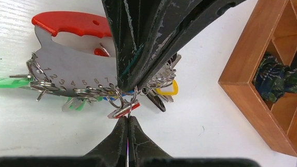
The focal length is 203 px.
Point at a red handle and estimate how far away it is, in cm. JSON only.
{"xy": [68, 23], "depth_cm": 15.4}
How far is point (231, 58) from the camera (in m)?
0.327
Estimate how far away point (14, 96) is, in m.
0.175
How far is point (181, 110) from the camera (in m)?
0.284
